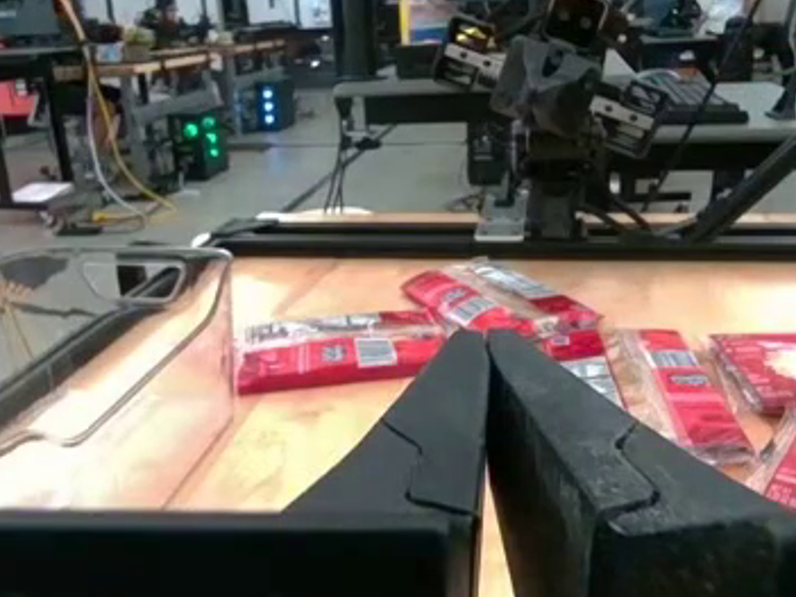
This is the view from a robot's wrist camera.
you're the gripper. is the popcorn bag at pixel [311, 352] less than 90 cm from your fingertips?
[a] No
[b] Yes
[b] Yes
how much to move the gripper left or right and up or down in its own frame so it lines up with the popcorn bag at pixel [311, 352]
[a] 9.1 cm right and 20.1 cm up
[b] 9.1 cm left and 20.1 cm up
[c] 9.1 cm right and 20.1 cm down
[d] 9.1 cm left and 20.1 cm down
[d] 9.1 cm left and 20.1 cm down
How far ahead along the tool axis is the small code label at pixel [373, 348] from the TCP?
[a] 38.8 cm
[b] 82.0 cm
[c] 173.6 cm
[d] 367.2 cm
[a] 38.8 cm
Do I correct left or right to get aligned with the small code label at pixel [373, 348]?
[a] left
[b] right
[a] left
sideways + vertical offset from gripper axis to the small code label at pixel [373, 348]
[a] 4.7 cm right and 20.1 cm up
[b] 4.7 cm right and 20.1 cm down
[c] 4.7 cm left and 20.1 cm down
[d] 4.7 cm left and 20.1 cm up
[c] 4.7 cm left and 20.1 cm down
